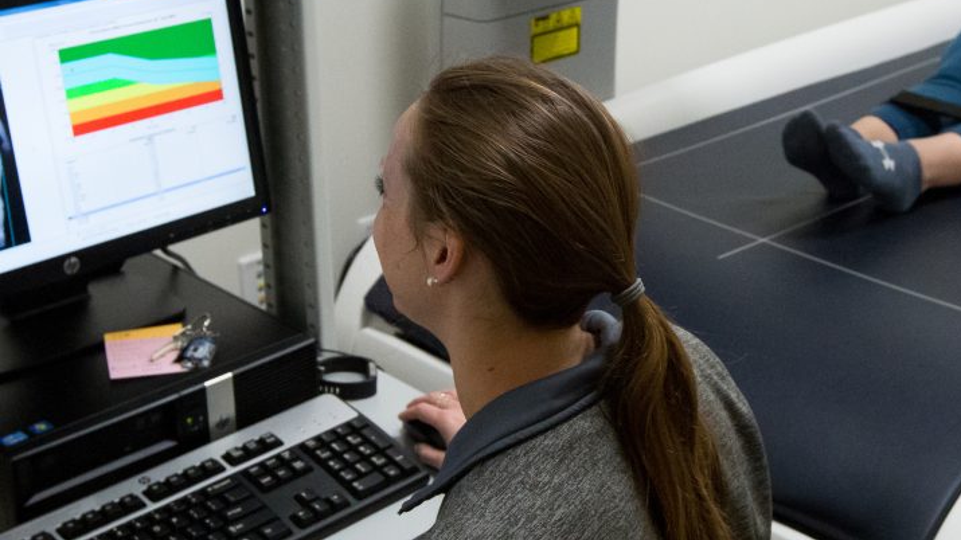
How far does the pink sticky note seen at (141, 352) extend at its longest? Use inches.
I make the pink sticky note seen at (141, 352) about 3.0 in.
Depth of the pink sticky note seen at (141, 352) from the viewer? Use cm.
The depth is 237.1 cm.
